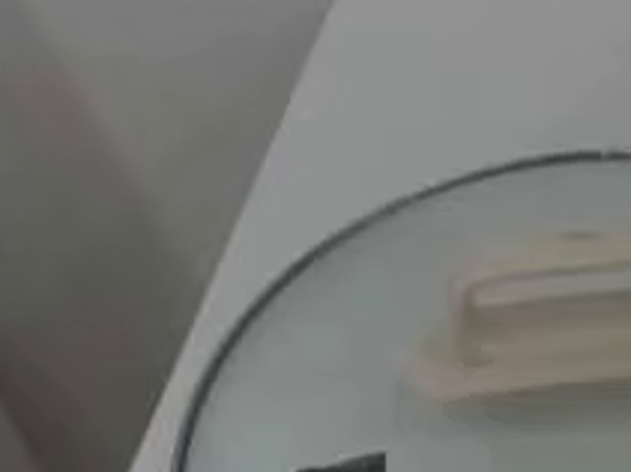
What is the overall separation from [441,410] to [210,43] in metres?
0.425

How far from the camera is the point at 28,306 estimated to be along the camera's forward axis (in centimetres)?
86.4

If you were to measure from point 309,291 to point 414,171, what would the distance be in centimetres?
8.9

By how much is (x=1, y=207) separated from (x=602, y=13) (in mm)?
483

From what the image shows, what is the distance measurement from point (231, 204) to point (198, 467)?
440 millimetres

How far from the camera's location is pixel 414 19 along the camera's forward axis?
1.899 ft

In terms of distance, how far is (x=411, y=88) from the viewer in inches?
20.31

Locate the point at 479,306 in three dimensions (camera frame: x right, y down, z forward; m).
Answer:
(0.051, 0.022, 0.302)

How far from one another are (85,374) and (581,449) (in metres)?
0.660

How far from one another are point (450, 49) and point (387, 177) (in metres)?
0.124

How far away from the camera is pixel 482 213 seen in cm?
40.9

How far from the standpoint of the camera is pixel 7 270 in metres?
0.842

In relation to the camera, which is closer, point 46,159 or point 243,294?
point 243,294

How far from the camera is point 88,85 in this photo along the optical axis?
2.393 ft

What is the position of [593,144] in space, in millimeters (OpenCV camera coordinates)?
(128, -42, 440)

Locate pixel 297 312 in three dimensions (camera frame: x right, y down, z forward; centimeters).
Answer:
(-0.5, 3.0, 39.1)

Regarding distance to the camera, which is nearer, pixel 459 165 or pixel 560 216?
pixel 560 216

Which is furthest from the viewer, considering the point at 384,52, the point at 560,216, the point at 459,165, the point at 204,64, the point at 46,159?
the point at 46,159

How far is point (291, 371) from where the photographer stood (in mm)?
364

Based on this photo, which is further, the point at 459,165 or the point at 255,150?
the point at 255,150

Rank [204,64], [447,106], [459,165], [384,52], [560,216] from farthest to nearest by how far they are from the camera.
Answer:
[204,64] → [384,52] → [447,106] → [459,165] → [560,216]

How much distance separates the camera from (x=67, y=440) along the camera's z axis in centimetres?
95.8

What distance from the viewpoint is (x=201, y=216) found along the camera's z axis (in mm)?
780
